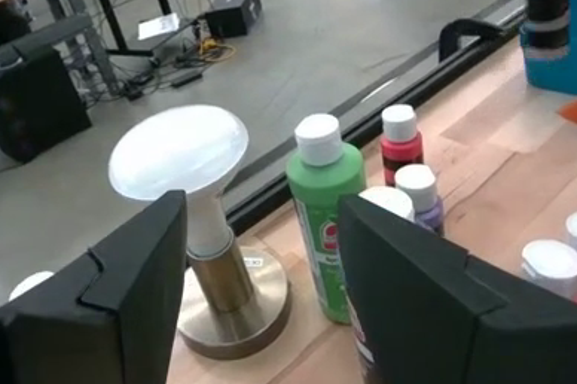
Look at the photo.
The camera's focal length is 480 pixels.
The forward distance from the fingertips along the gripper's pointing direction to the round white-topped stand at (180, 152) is 18.4 centimeters.
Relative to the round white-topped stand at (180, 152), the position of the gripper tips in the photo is lower.
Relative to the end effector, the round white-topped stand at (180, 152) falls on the left.
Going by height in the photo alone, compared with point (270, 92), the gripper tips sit lower.
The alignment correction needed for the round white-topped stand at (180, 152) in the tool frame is 3.5 centimeters left and 6.3 centimeters down.
